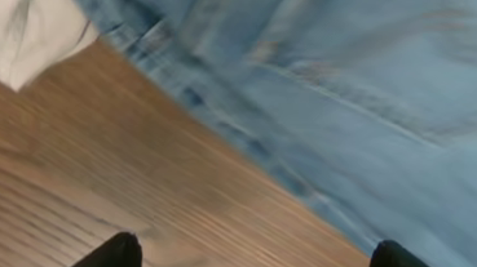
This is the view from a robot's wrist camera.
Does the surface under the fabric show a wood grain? Yes, it does.
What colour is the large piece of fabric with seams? The large piece of fabric is blue.
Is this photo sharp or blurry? The photo is blurry, with soft edges and little fine detail.
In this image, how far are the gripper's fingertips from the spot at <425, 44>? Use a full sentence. Measured at the fingertips, my distance to the spot at <425, 44> is 21.3 centimetres.
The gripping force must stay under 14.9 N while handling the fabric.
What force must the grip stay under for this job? The grip must stay under 14.9 N.
